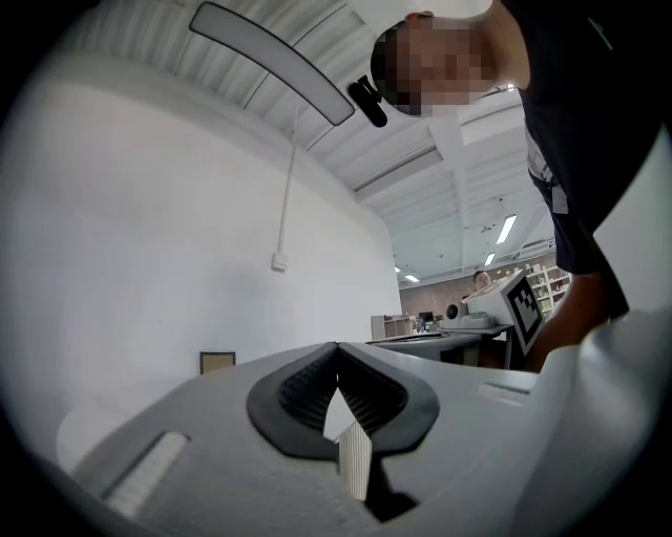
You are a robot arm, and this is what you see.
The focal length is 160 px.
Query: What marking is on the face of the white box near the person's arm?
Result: It has a black and white square marker pattern, like a fiducial tag.
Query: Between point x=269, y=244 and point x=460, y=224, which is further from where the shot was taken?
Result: Point x=460, y=224
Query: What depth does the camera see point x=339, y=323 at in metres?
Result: Approx. 1.22 m
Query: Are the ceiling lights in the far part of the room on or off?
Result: On
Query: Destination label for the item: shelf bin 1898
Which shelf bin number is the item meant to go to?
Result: Bin 1898
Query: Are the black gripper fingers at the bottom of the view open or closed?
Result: Closed or nearly closed
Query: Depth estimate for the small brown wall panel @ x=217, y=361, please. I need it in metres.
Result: Approx. 0.53 m
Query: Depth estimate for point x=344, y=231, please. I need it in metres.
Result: Approx. 1.67 m
